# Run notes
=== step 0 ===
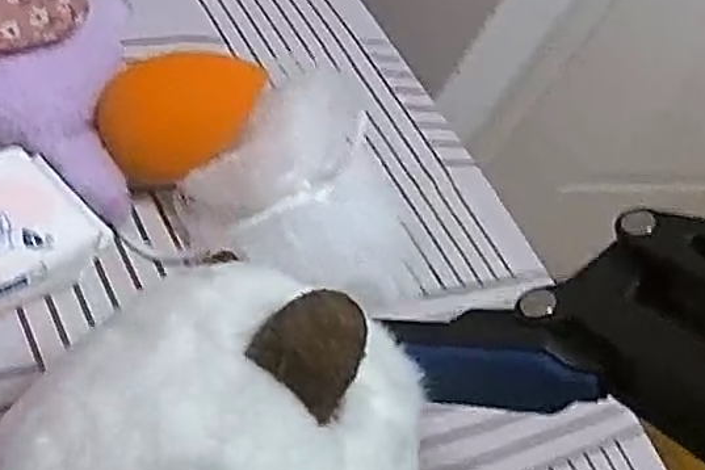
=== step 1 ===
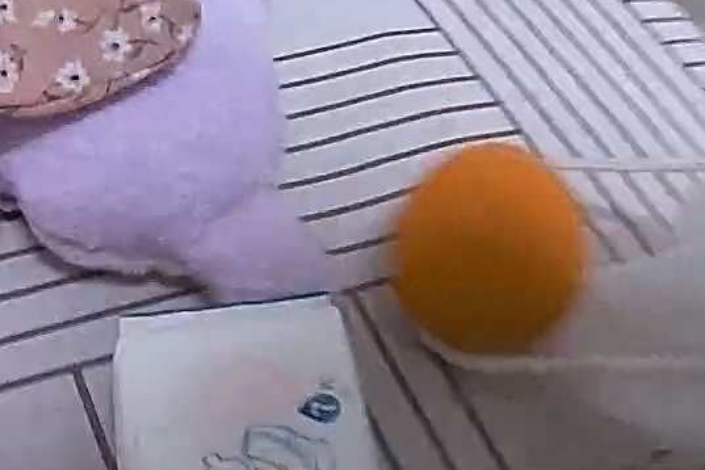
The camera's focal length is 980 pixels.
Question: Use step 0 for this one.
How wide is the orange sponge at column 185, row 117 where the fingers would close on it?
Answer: roughly 1.5 inches

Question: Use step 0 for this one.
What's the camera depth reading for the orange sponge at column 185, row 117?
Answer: roughly 11.6 inches

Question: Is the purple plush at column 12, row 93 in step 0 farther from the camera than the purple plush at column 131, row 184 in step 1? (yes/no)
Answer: yes

